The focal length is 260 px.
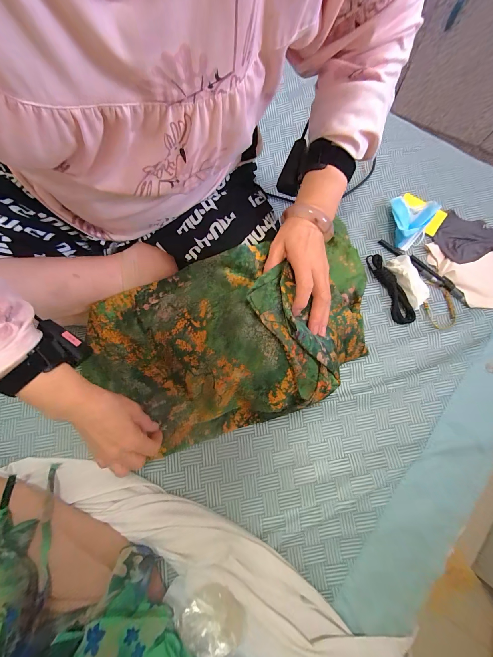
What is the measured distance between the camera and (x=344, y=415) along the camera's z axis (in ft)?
1.431

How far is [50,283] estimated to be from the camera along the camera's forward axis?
1.231 feet

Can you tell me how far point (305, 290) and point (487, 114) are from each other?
114.5cm

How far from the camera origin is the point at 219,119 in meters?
0.257

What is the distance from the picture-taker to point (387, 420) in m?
0.439

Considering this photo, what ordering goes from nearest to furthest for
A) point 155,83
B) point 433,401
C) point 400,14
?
point 155,83
point 400,14
point 433,401

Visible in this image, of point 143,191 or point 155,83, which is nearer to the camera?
point 155,83

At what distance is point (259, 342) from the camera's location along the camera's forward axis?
0.326m

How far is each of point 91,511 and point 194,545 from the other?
0.516 ft

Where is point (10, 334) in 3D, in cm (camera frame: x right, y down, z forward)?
(-25.0, 0.7, 27.4)

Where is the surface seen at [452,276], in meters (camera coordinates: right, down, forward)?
(0.388, -0.097, 0.494)

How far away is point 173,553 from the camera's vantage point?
358mm

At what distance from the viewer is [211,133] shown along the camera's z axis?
0.873 feet

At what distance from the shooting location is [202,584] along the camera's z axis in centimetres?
34.9

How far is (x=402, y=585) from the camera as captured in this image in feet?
1.239

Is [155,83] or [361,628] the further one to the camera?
[361,628]

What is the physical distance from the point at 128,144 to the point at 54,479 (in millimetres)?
468

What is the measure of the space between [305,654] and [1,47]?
683 millimetres

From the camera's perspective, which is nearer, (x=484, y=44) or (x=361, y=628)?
(x=361, y=628)

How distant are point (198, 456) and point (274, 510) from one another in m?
0.144

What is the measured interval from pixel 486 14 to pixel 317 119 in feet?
3.049

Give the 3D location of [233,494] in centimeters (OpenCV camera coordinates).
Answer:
(-2.0, 26.2, 40.6)

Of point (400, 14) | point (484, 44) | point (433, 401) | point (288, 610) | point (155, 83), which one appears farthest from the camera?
point (484, 44)
